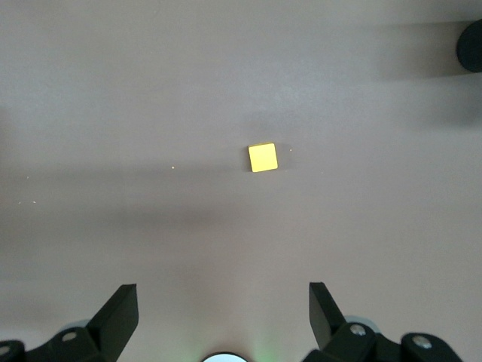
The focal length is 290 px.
Prompt: Please report the up or down distance, in the wrist camera image, between the gripper's pointing line and the yellow block. In millimetres, please. Use signs: + is up.
Response: 55

Prompt: Horizontal alignment with the yellow block requires moving which way, left or right?
Response: right

